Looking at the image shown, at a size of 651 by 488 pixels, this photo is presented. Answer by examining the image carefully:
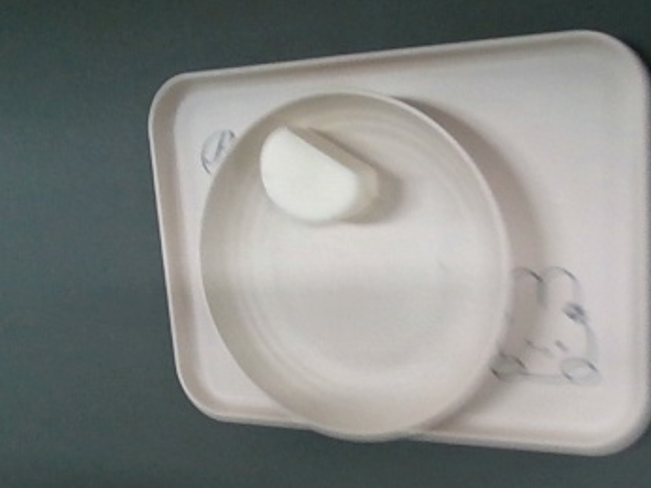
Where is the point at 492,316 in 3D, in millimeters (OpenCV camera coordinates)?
(92, 40, 392)

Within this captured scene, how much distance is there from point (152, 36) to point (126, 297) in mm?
171

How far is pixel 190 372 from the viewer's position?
49.3cm

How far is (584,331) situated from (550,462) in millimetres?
80

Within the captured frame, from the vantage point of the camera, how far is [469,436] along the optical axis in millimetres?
405

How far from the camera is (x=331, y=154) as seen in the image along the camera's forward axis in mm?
408

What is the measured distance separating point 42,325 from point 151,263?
113mm

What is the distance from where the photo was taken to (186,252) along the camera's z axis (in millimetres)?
489

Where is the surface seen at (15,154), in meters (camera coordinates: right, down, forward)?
(-0.212, -0.060, 0.546)

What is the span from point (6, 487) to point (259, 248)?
12.37 inches

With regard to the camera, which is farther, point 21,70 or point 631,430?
point 21,70

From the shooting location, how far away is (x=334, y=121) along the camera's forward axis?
1.400 feet

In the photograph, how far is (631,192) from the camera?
350mm

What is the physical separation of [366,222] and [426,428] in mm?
127

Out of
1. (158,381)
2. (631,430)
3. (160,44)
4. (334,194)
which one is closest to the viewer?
(631,430)

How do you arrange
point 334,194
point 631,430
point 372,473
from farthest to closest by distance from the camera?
point 372,473 > point 334,194 > point 631,430

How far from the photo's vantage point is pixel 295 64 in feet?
1.418

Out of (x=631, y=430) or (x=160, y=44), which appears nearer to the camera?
(x=631, y=430)

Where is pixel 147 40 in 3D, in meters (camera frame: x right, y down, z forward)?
(-0.108, -0.126, 0.483)

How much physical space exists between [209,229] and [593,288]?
0.768 feet

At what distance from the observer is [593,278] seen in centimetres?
36.4

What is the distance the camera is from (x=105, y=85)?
502 millimetres

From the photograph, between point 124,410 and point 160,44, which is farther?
point 124,410
